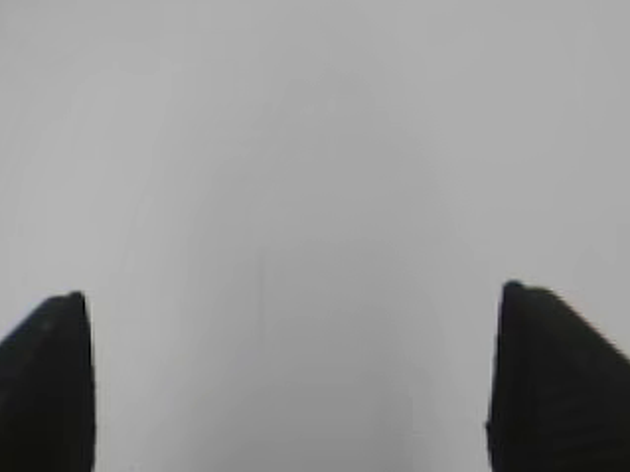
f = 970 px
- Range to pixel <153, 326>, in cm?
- 36.0cm
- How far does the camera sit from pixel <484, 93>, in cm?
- 42.2cm
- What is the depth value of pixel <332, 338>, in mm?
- 362mm
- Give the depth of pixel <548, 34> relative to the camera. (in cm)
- 44.0cm
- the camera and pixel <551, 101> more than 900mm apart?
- nope
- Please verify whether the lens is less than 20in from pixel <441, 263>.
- yep
